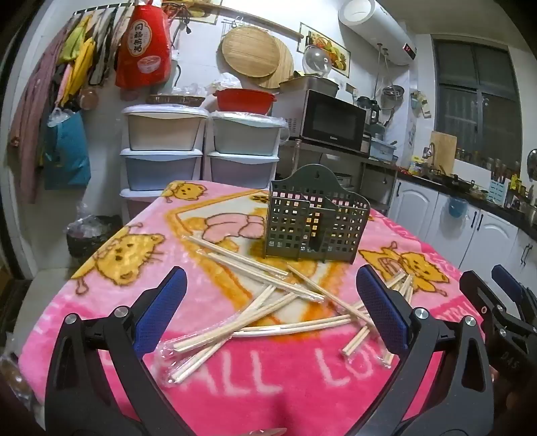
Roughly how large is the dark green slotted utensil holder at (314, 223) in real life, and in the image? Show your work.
True span ≈ 17.7 cm
Opposite edges: (313, 260), (323, 166)
Span in pixels = √((323 - 313)² + (260 - 166)²) = 95 px
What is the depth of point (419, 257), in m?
0.405
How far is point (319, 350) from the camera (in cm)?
18.0
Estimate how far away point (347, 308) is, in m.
0.233
